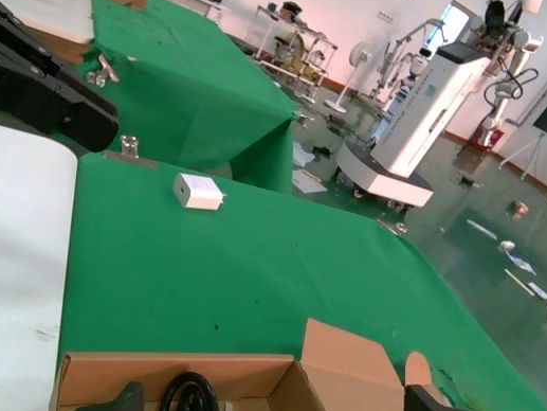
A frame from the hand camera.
Operator: the spot at (528, 9) vs the spot at (13, 218), which is further away
Answer in a sentence.
Robot: Measured from the camera, the farther of the spot at (528, 9) and the spot at (13, 218) is the spot at (528, 9).
Operator: does the spot at (219, 88) sit further than 0.5 m away from the lens
Robot: Yes
Operator: How far away from the viewer does the spot at (382, 202) sit, in meters? Answer in a sentence.
Robot: From the look of it, the spot at (382, 202) is 3.42 m from the camera.
Operator: Looking at this photo, what's the depth of the spot at (322, 36), in meters? Answer in a sentence.
Robot: The range from the camera to the spot at (322, 36) is 5.76 m.
Operator: What distance is there between the spot at (219, 88) and the spot at (99, 21), in meters? Answer in a sentence.
Robot: The actual distance between the spot at (219, 88) and the spot at (99, 21) is close to 0.37 m.
Operator: Checking: how far is the spot at (283, 1) from my camera right now, in meters? Answer in a sentence.
Robot: From where the picture was taken, the spot at (283, 1) is about 5.57 m away.
Operator: For this image, determine the depth of the spot at (99, 21). Report lengths in meters. Use a full sentence.
Robot: The distance from the camera to the spot at (99, 21) comes out to 1.09 m.
